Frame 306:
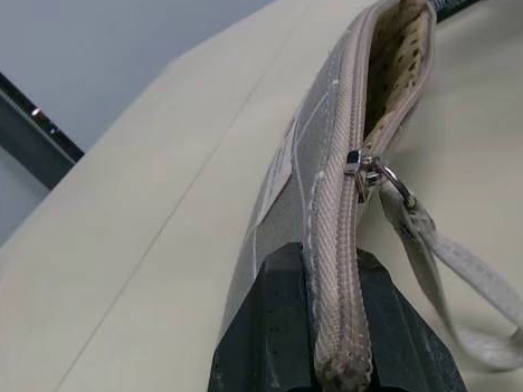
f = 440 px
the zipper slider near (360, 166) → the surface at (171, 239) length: 0.243 metres
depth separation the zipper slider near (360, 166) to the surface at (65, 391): 0.164 metres
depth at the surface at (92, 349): 0.265 metres
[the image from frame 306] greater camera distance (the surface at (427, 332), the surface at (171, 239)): the surface at (171, 239)
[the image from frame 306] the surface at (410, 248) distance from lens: 0.100 metres
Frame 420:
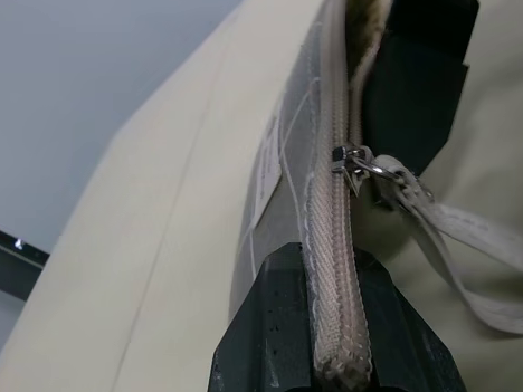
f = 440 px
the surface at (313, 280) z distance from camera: 0.069 metres
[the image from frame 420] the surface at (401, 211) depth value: 0.093 metres
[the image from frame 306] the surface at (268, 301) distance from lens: 0.068 metres
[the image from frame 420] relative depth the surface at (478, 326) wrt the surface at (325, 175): 0.031 metres
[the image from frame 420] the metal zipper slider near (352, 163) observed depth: 0.083 metres
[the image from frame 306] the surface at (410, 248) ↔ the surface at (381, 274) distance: 0.031 metres
